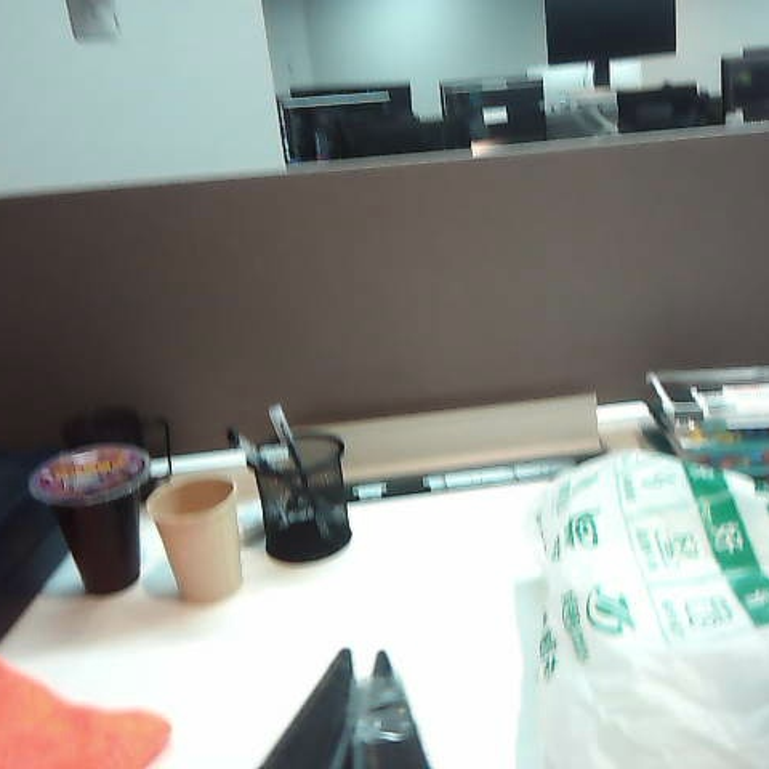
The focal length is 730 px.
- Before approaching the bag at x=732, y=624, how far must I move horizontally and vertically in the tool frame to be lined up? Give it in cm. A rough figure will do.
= 16 to the right, 20 down
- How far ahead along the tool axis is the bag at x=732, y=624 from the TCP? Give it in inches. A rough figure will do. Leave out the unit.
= 8
